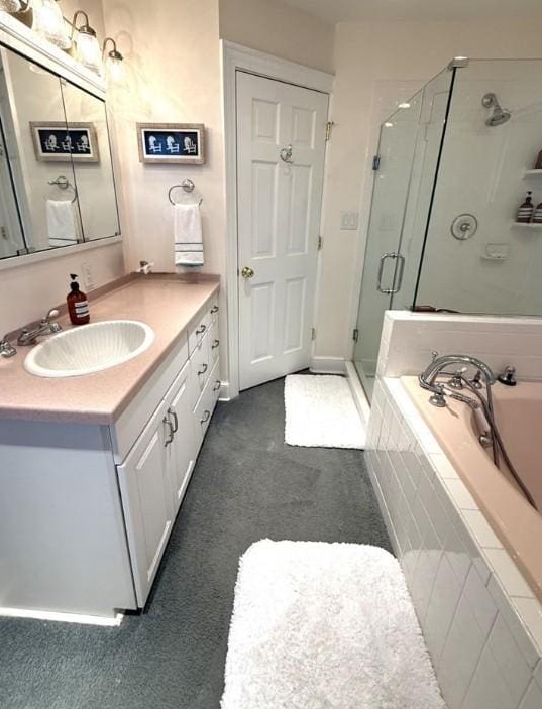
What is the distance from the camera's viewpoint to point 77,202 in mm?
1663

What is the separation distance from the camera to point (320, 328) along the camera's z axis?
2929 mm

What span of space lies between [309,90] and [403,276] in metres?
1.36

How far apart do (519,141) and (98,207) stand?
97.6 inches

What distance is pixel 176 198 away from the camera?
2123mm

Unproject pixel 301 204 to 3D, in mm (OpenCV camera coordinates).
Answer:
(218, -1060, 2485)

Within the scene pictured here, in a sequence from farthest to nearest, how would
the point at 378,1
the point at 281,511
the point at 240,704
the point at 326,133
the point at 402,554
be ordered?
1. the point at 326,133
2. the point at 378,1
3. the point at 281,511
4. the point at 402,554
5. the point at 240,704

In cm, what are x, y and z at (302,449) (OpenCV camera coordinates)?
(19, 56, 208)

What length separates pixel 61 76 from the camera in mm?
1505

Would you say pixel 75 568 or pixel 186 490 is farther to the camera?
pixel 186 490

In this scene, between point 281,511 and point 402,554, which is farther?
point 281,511

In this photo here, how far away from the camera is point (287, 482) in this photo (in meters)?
1.83

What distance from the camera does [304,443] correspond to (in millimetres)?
2119

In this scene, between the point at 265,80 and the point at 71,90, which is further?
the point at 265,80

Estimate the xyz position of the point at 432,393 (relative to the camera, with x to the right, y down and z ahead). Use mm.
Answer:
(703, 172, 1507)

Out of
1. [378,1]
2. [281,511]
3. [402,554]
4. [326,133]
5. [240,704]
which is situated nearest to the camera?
[240,704]

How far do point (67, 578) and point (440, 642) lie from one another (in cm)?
117

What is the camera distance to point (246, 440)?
7.06ft

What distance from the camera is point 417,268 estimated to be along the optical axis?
1.80m

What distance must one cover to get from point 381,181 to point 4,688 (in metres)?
3.04

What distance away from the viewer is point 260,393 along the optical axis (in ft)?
8.78

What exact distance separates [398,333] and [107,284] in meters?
1.54

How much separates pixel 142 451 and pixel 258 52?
2.17 metres
